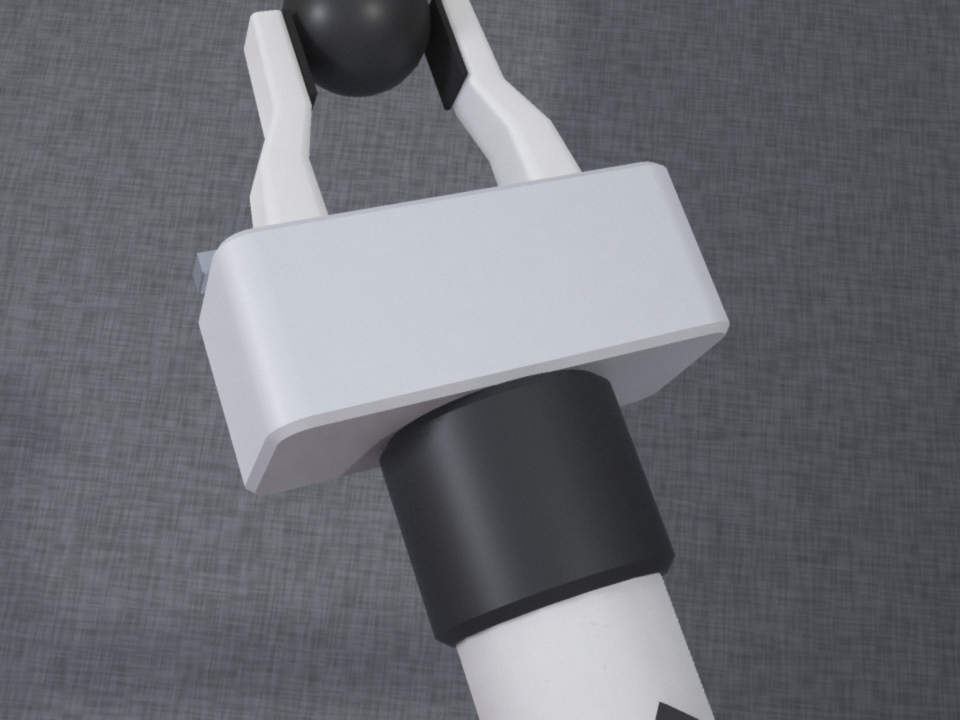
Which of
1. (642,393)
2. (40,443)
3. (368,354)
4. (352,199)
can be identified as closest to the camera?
(368,354)

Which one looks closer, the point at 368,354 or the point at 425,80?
the point at 368,354

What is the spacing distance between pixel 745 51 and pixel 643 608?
1219mm

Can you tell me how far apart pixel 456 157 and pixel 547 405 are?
1.092m

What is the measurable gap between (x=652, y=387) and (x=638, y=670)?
9.6 cm

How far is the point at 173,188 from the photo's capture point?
133.6 cm

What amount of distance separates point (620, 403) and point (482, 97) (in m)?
0.094

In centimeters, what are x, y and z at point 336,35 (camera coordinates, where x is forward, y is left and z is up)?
(32.8, 3.8, 8.5)

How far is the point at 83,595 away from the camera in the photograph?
1.188m

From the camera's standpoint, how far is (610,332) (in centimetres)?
29.9

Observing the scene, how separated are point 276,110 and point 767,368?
1.017 metres

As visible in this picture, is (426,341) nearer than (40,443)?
Yes

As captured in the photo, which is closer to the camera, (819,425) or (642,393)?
(642,393)

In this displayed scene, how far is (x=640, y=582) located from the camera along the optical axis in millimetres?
284

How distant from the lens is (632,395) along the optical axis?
0.348 metres

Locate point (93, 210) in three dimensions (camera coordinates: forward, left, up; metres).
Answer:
(1.326, 0.412, 0.159)

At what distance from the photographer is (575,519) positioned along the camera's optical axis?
277 mm

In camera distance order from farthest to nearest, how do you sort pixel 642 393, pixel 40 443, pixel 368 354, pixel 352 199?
1. pixel 352 199
2. pixel 40 443
3. pixel 642 393
4. pixel 368 354

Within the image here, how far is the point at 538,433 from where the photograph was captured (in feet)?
0.926

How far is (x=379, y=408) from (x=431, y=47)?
12.6 centimetres

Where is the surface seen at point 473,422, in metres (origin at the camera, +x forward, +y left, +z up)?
(0.283, 0.001, -0.014)

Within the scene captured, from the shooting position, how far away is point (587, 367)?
0.301 metres

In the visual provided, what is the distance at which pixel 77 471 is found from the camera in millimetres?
1229
